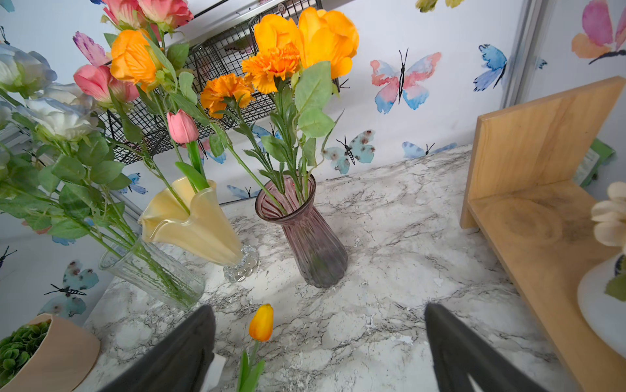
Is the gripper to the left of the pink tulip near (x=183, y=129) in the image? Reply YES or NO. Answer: NO.
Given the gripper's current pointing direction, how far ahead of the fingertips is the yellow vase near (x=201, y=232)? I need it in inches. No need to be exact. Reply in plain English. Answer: Along the tool axis, the yellow vase near (x=201, y=232) sits beyond the tool tip by 10 inches.
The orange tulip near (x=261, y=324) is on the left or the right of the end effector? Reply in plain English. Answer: The orange tulip near (x=261, y=324) is positioned to the gripper's left.
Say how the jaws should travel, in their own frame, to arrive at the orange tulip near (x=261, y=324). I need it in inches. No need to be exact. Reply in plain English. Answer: Measured from the fingertips in the gripper frame, the orange tulip near (x=261, y=324) lies 4 inches to the left, 11 inches down and 7 inches forward.
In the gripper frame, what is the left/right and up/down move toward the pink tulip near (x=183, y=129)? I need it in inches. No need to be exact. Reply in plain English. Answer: The sideways and vertical offset from the gripper's axis to the pink tulip near (x=183, y=129) is 8 inches to the left and 1 inch up.
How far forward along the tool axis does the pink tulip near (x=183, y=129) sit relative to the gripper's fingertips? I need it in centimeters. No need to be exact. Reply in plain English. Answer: The axial distance from the jaws to the pink tulip near (x=183, y=129) is 26 centimeters.
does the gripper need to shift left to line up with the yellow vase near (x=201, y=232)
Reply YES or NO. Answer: YES.
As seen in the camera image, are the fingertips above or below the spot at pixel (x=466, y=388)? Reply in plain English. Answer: In the camera image, the fingertips are above the spot at pixel (x=466, y=388).
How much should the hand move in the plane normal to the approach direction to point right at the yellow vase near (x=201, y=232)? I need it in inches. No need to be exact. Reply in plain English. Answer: The sideways and vertical offset from the gripper's axis to the yellow vase near (x=201, y=232) is 8 inches to the left and 5 inches down.
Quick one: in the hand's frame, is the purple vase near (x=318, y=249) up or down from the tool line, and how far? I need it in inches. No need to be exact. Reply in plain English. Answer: The gripper's vertical error to the purple vase near (x=318, y=249), expressed in its own frame, is 6 inches down.
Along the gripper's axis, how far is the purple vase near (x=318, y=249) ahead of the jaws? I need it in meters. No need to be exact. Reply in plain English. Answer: Along the gripper's pointing direction, the purple vase near (x=318, y=249) lies ahead of the fingertips by 0.23 meters.
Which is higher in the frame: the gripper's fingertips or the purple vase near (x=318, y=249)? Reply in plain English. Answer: In the frame, the purple vase near (x=318, y=249) appears higher than the gripper's fingertips.
